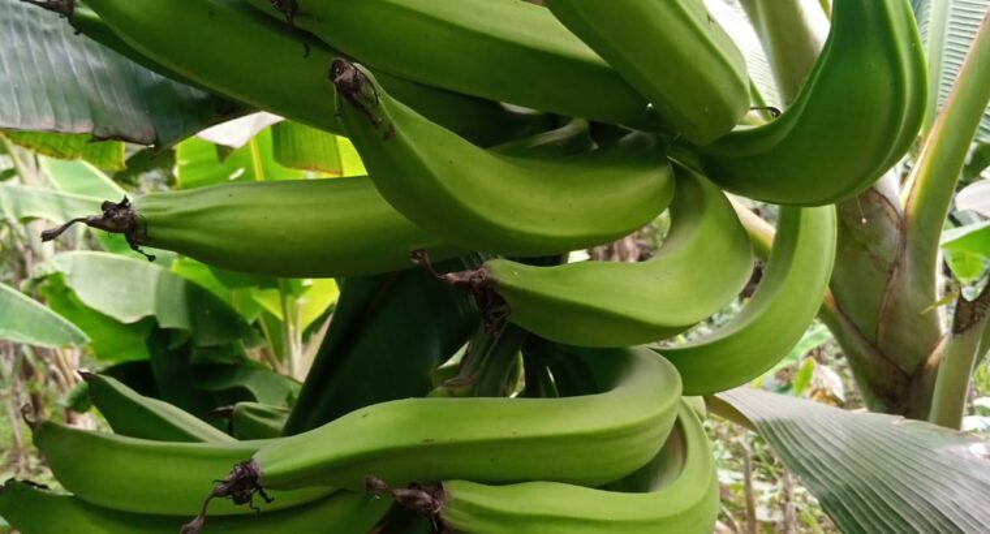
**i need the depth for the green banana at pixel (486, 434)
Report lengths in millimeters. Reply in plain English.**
648 millimetres from the camera.

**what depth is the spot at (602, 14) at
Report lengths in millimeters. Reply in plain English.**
644 millimetres from the camera.

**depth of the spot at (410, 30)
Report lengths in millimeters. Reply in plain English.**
Maybe 660 millimetres.

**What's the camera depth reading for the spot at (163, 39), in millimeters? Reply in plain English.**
Approximately 684 millimetres.

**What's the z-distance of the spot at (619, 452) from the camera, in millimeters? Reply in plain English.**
About 677 millimetres.

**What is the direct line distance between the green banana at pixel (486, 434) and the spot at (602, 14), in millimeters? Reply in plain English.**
I get 232 millimetres.

